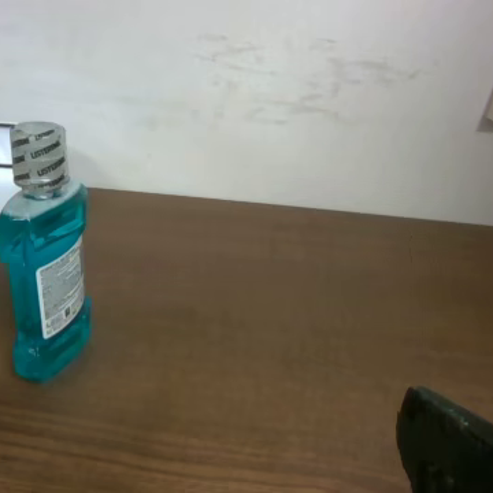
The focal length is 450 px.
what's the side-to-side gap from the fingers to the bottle left by 8.3 centimetres
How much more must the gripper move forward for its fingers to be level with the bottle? approx. 17.3 centimetres
